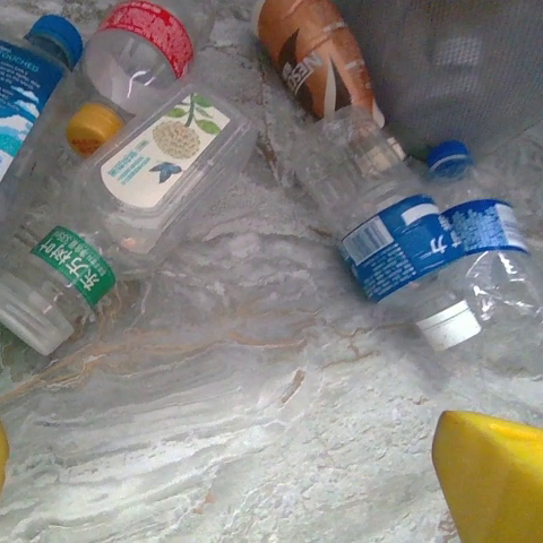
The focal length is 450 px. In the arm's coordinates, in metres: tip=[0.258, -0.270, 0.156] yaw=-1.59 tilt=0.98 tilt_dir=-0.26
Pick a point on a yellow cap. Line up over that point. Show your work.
Yellow cap: at (96, 123)
Where the gripper would land: (119, 476)
Offset right in the image ≈ -0.035 m
Offset up in the image ≈ 0.168 m
Image right, in the arm's axes = (cos(yaw), sin(yaw)) = (cos(-1.59), sin(-1.59)) = (-0.019, -1.000)
Image up, in the arm's axes = (-sin(yaw), cos(yaw)) = (1.000, -0.019)
Move = offset right × image right + offset up × image up = -0.035 × (-0.019, -1.000) + 0.168 × (1.000, -0.019) = (0.169, 0.032) m
Goal = tip + move = (0.258, -0.270) + (0.169, 0.032) = (0.427, -0.238) m
Distance to move = √(0.169² + 0.032²) = 0.172 m
Lined up already (within 0.02 m)? 0.172 ≥ 0.02, so no
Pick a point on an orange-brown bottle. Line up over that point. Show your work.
Orange-brown bottle: at (312, 48)
Where the gripper would land: (119, 476)
Offset right in the image ≈ 0.105 m
Offset up in the image ≈ 0.285 m
Image right, in the arm's axes = (cos(yaw), sin(yaw)) = (cos(-1.59), sin(-1.59)) = (-0.019, -1.000)
Image up, in the arm's axes = (-sin(yaw), cos(yaw)) = (1.000, -0.019)
Move = offset right × image right + offset up × image up = 0.105 × (-0.019, -1.000) + 0.285 × (1.000, -0.019) = (0.283, -0.110) m
Goal = tip + move = (0.258, -0.270) + (0.283, -0.110) = (0.541, -0.380) m
Distance to move = √(0.283² + (-0.110)²) = 0.304 m
Lined up already (within 0.02 m)? 0.304 ≥ 0.02, so no
